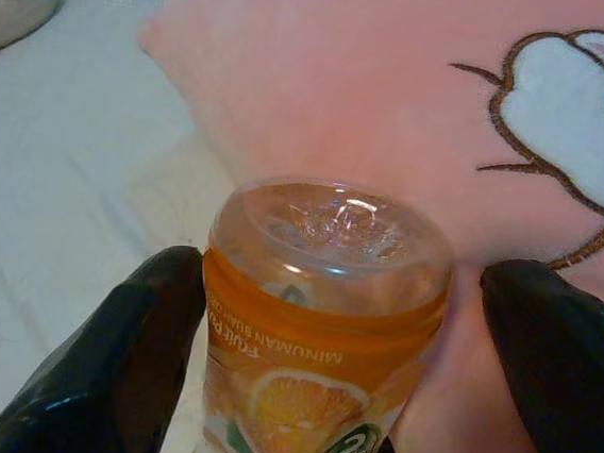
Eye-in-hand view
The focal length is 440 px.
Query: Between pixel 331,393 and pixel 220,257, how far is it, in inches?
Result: 1.3 in.
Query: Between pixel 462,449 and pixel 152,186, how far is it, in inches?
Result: 13.1 in.
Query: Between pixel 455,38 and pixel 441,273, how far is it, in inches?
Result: 2.9 in.
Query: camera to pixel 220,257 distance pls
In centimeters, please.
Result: 8.4 cm.
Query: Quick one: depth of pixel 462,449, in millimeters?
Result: 88 mm.
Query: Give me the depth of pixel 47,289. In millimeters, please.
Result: 342 mm.
